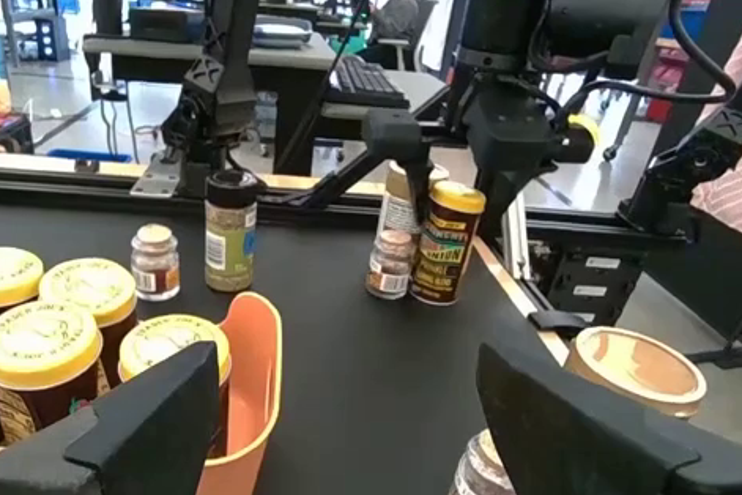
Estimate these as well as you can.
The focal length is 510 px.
In which lateral direction, left or right, does the yellow-lidded jar at (40, 342) sit relative to the gripper? -> left
gripper pushed 8cm where it points... still short of the yellow-lidded jar at (40, 342)? Return a boolean. -> true
